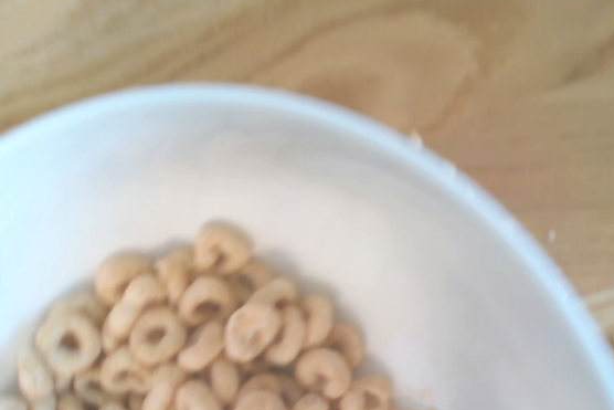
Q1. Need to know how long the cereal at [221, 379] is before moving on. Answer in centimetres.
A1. 1.0 centimetres or so.

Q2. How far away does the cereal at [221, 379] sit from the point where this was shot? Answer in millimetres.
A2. Its depth is about 167 millimetres.

